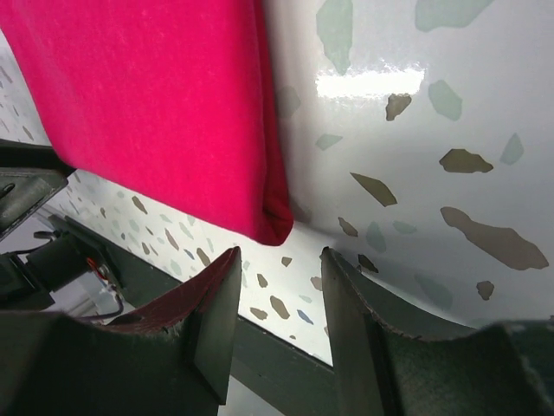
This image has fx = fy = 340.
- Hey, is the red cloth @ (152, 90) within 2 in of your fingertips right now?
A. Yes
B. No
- B
